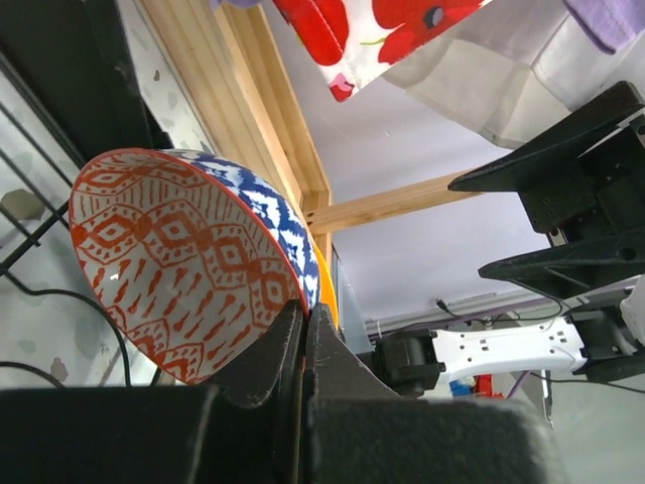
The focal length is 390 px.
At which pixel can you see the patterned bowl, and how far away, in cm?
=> (181, 267), 18.8 cm
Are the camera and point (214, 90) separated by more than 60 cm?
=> No
